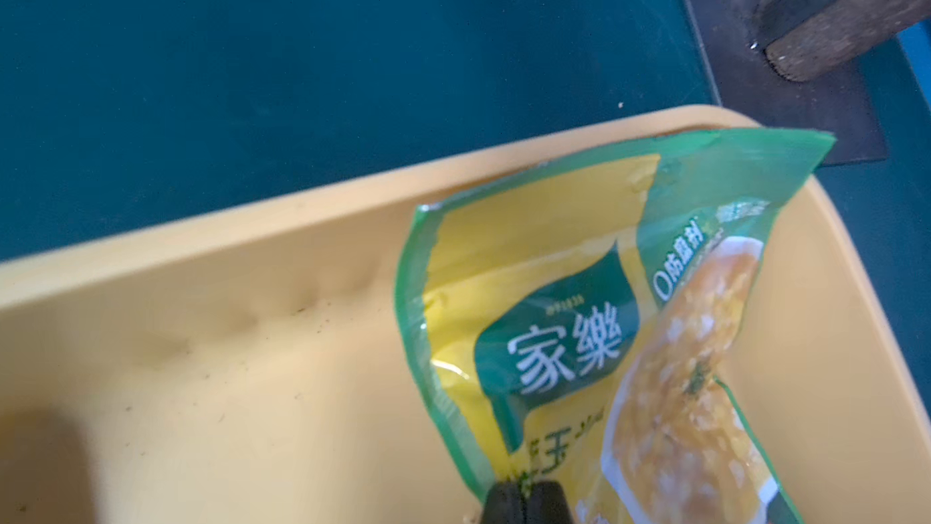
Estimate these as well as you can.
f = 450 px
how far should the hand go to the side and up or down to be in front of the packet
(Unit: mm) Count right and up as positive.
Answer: (16, 42)
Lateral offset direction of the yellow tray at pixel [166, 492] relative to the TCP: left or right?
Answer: left
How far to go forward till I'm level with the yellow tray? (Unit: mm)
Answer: 13
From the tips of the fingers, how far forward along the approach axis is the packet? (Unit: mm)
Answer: 27
